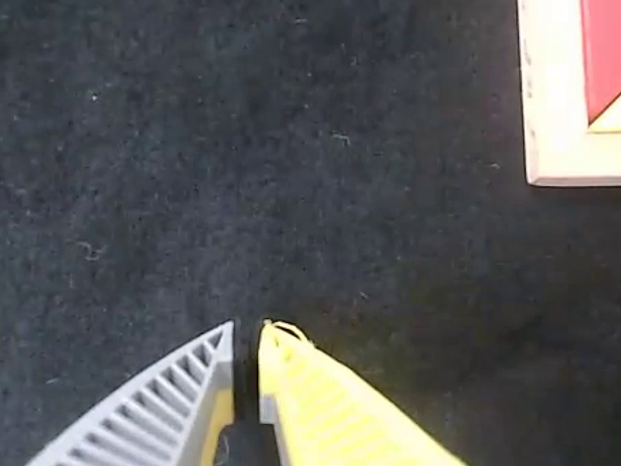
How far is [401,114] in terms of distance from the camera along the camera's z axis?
0.14m

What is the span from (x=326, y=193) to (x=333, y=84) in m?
0.03

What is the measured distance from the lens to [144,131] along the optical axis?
14.4 cm

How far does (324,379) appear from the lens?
0.11 meters

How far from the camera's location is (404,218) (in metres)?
0.14

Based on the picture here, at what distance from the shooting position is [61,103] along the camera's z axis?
0.14 m

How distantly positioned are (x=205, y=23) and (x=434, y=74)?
0.179 ft

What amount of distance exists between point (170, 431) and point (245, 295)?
47mm

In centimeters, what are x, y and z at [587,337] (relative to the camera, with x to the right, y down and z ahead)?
(5.8, 2.2, 13.5)

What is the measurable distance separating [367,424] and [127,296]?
0.224 ft

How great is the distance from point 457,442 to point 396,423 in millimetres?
45

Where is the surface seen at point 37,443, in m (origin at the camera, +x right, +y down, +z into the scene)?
(-0.062, 0.048, 0.138)

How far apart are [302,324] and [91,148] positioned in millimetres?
64

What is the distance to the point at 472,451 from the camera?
13.3 cm

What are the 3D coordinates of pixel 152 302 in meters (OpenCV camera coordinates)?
(-0.036, 0.016, 0.139)

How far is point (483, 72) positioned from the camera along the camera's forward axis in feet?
0.46

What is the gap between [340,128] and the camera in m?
0.14

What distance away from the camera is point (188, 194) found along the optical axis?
5.58 inches
